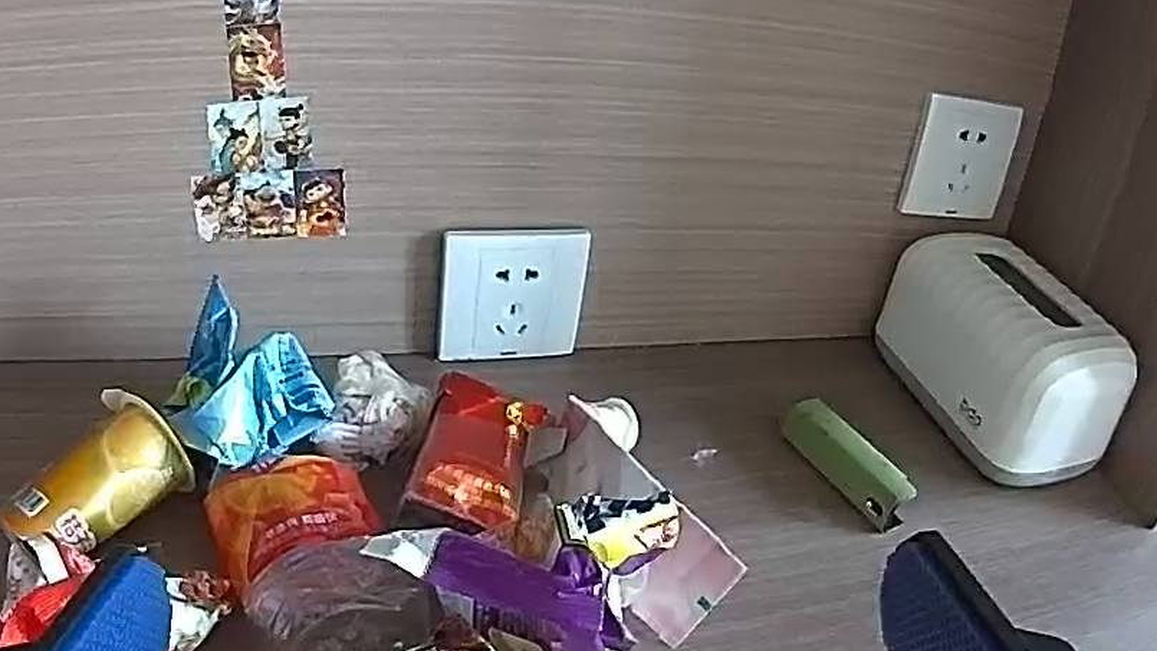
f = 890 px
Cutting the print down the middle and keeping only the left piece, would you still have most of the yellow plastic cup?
yes
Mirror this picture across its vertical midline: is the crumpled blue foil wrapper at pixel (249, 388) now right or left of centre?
right
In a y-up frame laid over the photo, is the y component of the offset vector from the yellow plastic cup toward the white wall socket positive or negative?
positive
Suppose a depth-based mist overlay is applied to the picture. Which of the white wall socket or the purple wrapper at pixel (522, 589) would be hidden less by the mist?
the purple wrapper
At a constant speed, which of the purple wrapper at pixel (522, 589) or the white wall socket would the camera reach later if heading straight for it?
the white wall socket
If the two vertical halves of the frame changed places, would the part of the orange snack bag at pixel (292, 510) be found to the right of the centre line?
yes
